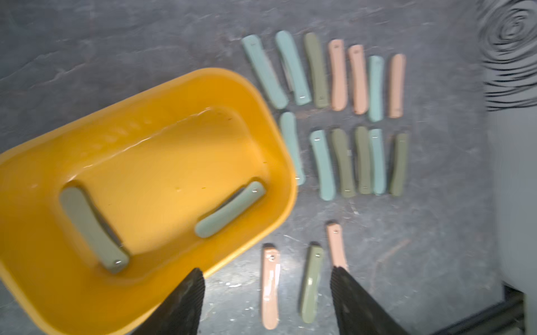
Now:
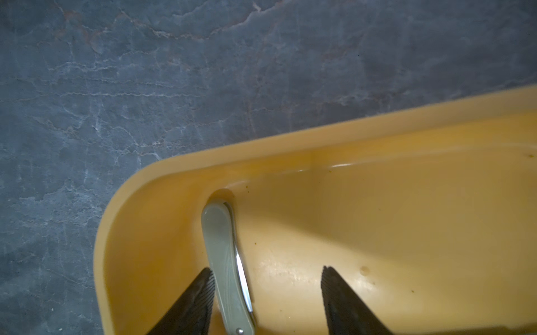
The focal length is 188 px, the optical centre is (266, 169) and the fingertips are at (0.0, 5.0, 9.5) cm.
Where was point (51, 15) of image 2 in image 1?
out of view
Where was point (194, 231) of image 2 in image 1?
[56, 212]
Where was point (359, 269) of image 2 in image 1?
[175, 188]
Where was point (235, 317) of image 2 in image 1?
[109, 255]
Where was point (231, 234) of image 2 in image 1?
[88, 204]
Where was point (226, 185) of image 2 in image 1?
[69, 179]
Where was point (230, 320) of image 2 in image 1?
[106, 258]
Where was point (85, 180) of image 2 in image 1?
out of view
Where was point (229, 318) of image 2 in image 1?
[105, 257]
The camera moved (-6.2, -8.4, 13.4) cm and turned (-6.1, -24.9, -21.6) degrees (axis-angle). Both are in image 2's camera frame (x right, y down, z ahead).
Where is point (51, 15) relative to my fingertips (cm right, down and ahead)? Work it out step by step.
Match in image 1: out of view, so can't triangulate
Estimated depth ≈ 15.0 cm
Right of the camera ≈ -17.2 cm
Down from the camera ≈ -11.6 cm
From the fingertips = (right, down, depth) - fingertips = (-17.2, -11.6, 15.0) - (0.0, 5.0, 9.5) = (-17.2, -16.6, 5.5) cm
If I closed now, would that point be between the fingertips? no
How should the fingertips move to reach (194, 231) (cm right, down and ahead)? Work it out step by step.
Match in image 1: (56, 212)
Lens distortion: small
Corrected for the turn = (56, 212) rotated by (6.1, 24.9, 21.6) degrees = (186, 137)
Disparity in y = 137 - 231 = -94 px
Pixels from centre = 137 - 169 = -32 px
Depth = (focal length × move down - pixels from centre × move ahead) / disparity = (188 × (-8.4) - (-32) × 13.4) / (-94) = (-1579.2 - (-428.8)) / (-94) = -1150.4 / (-94) = 12.2 cm
Right of the camera ≈ -4.7 cm
Down from the camera ≈ 3.8 cm
From the fingertips = (right, down, depth) - fingertips = (-4.7, 3.8, 12.2) - (0.0, 5.0, 9.5) = (-4.7, -1.2, 2.7) cm
If I closed now, would that point be between the fingertips? no
